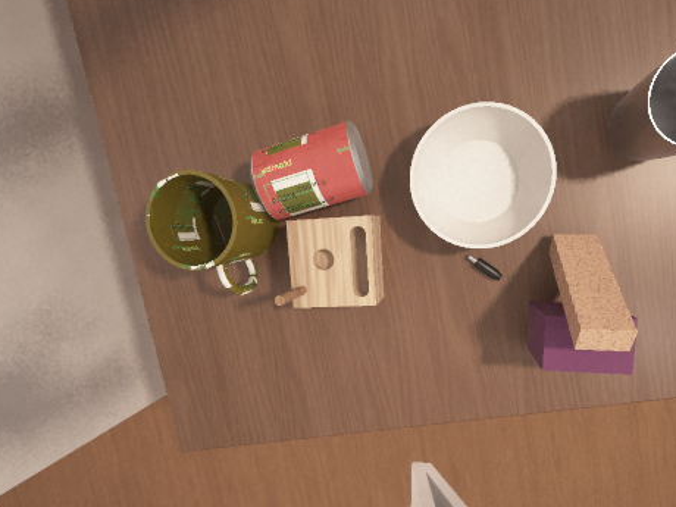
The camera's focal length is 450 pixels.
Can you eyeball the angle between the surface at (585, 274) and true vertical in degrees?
33°.

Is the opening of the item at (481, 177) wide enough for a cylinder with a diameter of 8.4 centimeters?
Yes.

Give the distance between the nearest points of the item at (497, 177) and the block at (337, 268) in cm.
4.3 centimeters.

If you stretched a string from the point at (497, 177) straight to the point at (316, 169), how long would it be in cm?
18.7 centimeters.

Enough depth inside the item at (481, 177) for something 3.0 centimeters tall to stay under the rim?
Yes.

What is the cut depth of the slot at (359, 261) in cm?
2.7 centimeters.

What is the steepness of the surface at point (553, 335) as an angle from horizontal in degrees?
1°.

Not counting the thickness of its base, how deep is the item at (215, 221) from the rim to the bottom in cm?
11.2 centimeters.

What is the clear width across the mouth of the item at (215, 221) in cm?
8.4 centimeters.

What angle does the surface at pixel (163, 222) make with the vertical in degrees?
1°.

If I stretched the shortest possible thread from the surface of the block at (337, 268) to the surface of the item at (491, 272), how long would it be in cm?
9.4 centimeters.

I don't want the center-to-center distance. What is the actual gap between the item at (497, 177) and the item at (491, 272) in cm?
2.6 centimeters.

